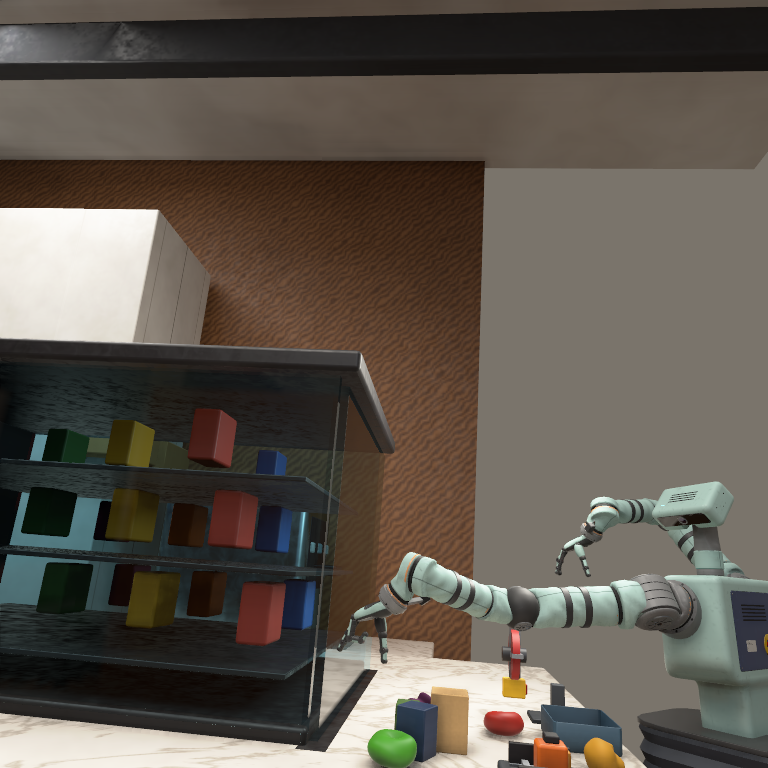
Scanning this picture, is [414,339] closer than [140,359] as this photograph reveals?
No

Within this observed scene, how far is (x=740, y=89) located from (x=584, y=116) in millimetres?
844

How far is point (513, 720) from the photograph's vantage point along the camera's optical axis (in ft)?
4.412

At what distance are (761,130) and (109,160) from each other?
443.0 centimetres

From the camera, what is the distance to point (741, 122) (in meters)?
3.728

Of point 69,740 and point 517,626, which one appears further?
point 517,626

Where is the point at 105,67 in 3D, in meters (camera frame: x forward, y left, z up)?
(3.065, 1.393, 1.583)

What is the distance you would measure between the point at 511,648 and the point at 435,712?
1.478ft

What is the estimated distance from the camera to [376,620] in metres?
1.269

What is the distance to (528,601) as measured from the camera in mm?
1344

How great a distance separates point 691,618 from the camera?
1.360 metres

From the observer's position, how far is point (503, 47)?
2.839m

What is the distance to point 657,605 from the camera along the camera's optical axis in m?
1.332

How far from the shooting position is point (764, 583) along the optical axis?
1519mm

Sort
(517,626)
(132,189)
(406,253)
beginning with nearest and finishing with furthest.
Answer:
(517,626) < (406,253) < (132,189)

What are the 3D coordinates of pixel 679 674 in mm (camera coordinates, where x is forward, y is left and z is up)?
(1407, -679, -667)

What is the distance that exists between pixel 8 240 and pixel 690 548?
361.1 centimetres

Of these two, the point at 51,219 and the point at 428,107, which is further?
the point at 428,107

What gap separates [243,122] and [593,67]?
7.423 ft

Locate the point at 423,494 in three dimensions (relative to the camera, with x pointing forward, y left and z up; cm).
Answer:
(362.4, -23.4, -65.3)

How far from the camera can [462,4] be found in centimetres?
309.0

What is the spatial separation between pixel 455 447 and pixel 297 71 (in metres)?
2.204

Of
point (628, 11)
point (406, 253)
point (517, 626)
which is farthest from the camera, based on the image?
point (406, 253)
